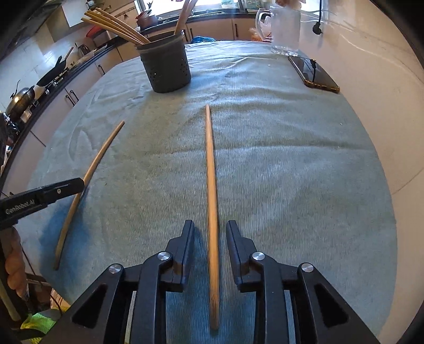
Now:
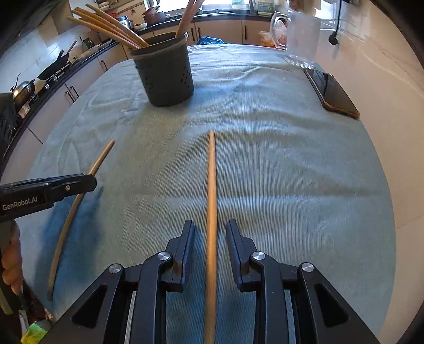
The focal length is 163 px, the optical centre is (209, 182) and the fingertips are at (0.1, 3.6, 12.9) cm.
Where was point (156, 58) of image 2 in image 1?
[158, 52]
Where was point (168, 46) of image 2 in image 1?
[168, 41]
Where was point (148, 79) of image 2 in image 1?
[152, 69]
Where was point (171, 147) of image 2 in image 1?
[175, 119]
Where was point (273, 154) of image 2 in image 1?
[260, 118]
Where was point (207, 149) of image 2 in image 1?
[205, 117]
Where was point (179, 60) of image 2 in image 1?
[178, 53]
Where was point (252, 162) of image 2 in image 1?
[242, 124]
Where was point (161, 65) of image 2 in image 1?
[163, 57]
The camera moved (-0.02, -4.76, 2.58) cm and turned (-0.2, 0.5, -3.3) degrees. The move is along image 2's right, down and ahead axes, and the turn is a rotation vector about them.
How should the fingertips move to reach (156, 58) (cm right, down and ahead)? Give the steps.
In image 1: (158, 52)
Lens distortion: too large to triangulate
Depth by eye: about 14.2 cm
Right of the camera: about -6.1 cm
Down from the camera: about -14.6 cm
Offset = (right, down, depth) - fingertips = (-6.1, -14.6, 14.2) - (0.1, 3.6, 12.9) = (-6.2, -18.2, 1.3) cm
Between the fingers? no
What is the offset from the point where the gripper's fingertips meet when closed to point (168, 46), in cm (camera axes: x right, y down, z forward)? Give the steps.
In image 1: (168, 41)
Lens distortion: too large to triangulate
Depth by eye: about 13.3 cm
Right of the camera: about -4.7 cm
Down from the camera: about -15.7 cm
Offset = (right, down, depth) - fingertips = (-4.7, -15.7, 13.3) - (0.1, 3.6, 12.9) = (-4.8, -19.3, 0.4) cm
Between the fingers? no
